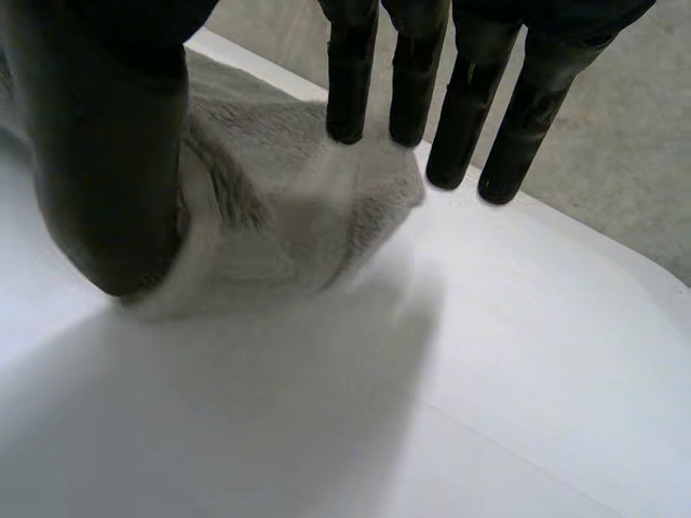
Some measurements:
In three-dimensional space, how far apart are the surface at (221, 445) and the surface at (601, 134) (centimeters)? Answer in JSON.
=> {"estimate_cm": 59}
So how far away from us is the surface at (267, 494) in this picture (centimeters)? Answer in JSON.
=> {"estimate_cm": 17}
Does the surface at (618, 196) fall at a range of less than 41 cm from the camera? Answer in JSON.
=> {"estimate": false}
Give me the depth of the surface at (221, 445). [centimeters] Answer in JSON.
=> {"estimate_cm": 17}
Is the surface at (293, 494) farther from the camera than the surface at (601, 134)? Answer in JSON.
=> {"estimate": false}
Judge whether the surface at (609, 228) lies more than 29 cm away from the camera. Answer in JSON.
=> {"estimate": true}
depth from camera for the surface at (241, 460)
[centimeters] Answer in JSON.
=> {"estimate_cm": 17}
